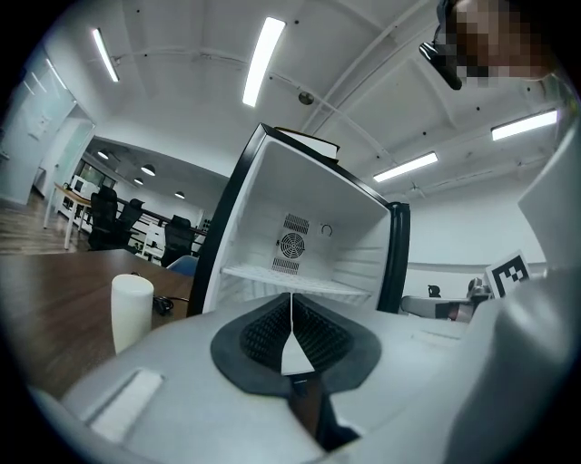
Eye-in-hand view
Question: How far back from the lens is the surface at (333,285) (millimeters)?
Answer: 338 millimeters.

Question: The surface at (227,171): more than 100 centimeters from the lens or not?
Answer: Yes.

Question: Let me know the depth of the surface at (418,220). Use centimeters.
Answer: 244.9 centimeters.

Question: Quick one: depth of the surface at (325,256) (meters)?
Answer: 0.476 meters.

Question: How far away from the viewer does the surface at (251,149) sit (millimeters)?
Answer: 194 millimeters.

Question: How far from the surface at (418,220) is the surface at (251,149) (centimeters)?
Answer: 367.7 centimeters.

